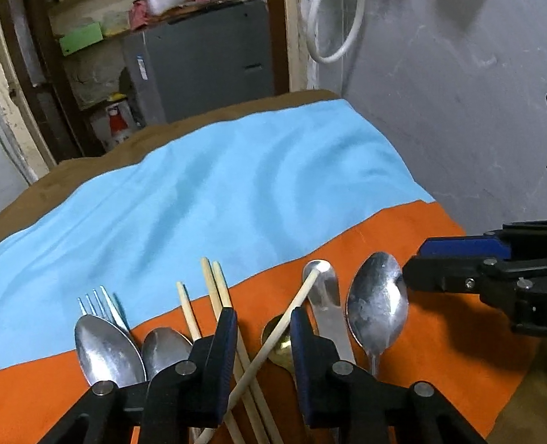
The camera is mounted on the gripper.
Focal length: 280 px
Query: How far apart, point to point, are the spot at [58, 401] and the spot at [165, 264] in millimetres?
Result: 109 mm.
Query: Estimate how far from the lens the spot at [375, 344] is. Use millimetres.
Result: 121 mm.
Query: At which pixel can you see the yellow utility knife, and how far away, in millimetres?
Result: I can't spot any yellow utility knife.
Query: How far away does the large spoon near [377, 303] sit from the point where this was shot in millimetres?
Result: 130 mm.
Query: Does this frame include the cloth? True or false?
Result: True.
